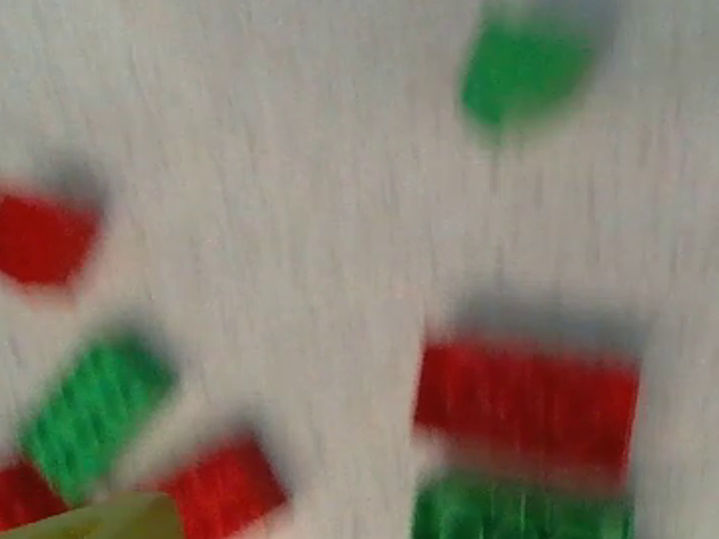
When you look at this photo, can you tell me which of the two, the green brick at (x=528, y=64) or the green lego at (x=100, y=404), is positioned farther away from the camera that took it?
The green lego.

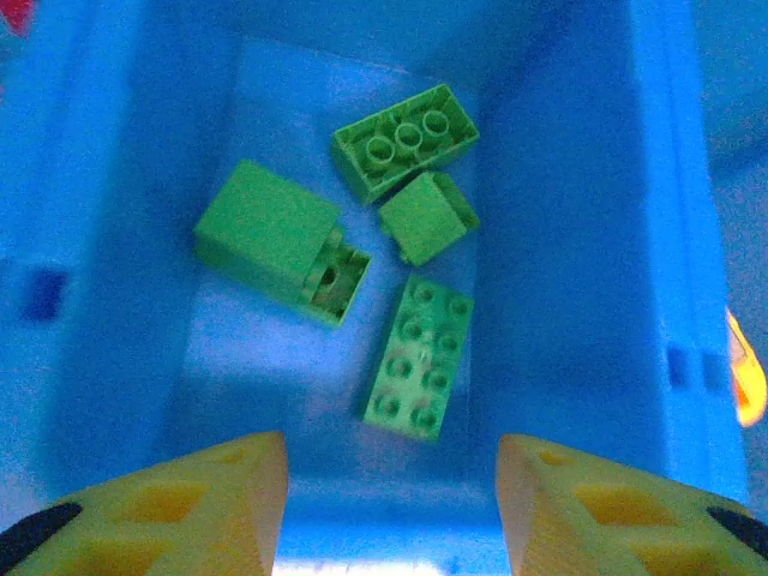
When you look at this photo, can you tell me which of the two, the dark green lego at (x=406, y=405) or the blue bin at (x=87, y=113), is positioned farther away from the camera that took it?
The dark green lego.

